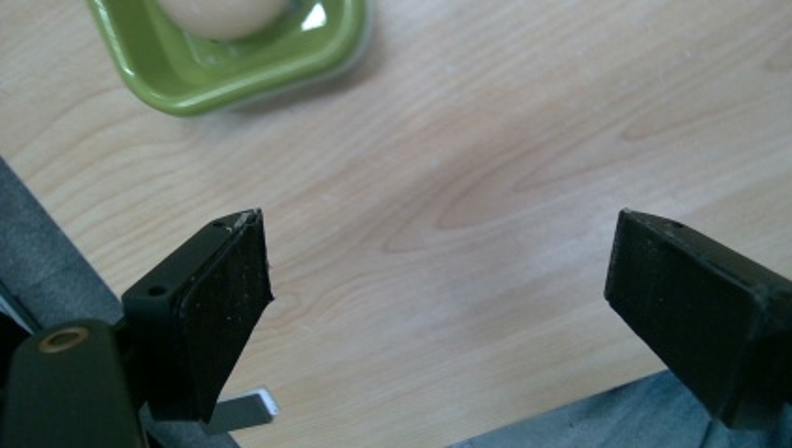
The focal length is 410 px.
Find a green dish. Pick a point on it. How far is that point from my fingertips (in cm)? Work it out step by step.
Where the fingertips would meet: pixel (430, 251), depth: about 11.4 cm
Green dish: pixel (191, 75), depth: about 15.7 cm
Ahead = object depth - fingertip depth = 15.7 - 11.4 = 4.3 cm
Right of the fingertips: about -8.9 cm
Down from the fingertips: about -6.5 cm
Distance = sqrt(ahead^2 + right^2 + down^2) = sqrt(4.3^2 + (-8.9)^2 + (-6.5)^2) = 11.8 cm
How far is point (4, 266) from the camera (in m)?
1.007
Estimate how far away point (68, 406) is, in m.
0.050
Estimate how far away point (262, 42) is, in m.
0.154
